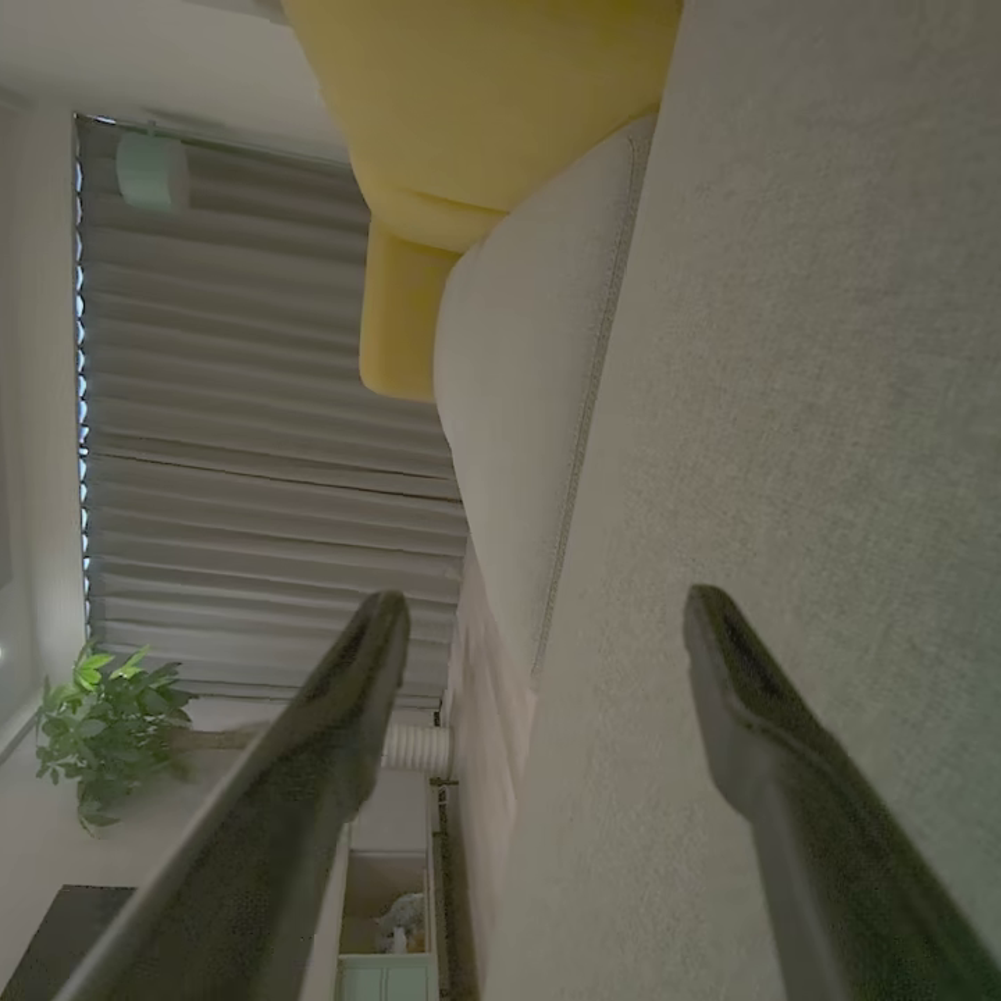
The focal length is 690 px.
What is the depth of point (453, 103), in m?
0.73
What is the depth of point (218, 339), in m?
3.38
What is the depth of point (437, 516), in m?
3.86
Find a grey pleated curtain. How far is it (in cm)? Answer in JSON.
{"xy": [245, 417], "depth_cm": 352.9}
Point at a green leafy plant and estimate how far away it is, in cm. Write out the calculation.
Position in the image: (104, 725)
Endpoints: (51, 780), (178, 668)
Size in pixels = √((178 - 51)² + (780 - 668)²) = 169 px
Physical size ≈ 76.0 cm
Distance from the camera = focal length × physical size / size in pixels = 690 × 76.0 / 169 = 310.3 cm
